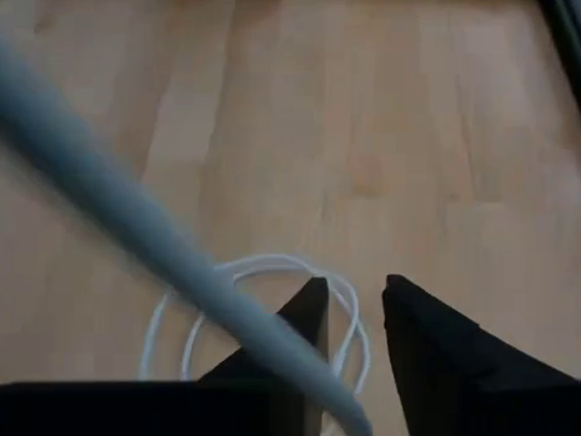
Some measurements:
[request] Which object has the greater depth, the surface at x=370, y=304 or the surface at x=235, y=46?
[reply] The surface at x=235, y=46.
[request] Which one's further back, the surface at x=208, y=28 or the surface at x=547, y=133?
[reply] The surface at x=208, y=28.
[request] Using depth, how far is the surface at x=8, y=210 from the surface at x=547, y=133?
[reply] About 38.9 centimetres.
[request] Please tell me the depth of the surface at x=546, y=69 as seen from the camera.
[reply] About 33.0 centimetres.
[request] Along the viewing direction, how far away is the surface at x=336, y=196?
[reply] About 27.9 centimetres.
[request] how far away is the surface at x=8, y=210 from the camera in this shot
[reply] About 28.1 centimetres.
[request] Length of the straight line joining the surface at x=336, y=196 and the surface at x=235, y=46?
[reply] About 16.6 centimetres.
